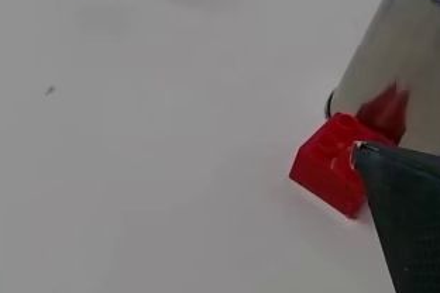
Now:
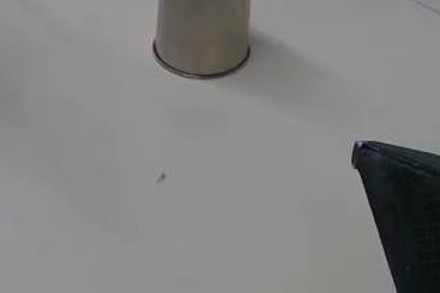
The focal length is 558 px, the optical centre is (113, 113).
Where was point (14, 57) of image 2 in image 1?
out of view
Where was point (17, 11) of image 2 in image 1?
out of view
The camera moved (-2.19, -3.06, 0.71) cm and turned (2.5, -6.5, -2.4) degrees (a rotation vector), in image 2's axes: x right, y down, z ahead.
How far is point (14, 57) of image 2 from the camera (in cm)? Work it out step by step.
Same point in image 1: out of view, so can't triangulate
Estimated depth ≈ 33.4 cm
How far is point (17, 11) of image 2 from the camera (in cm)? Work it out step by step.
Same point in image 1: out of view, so can't triangulate
Estimated depth ≈ 36.9 cm
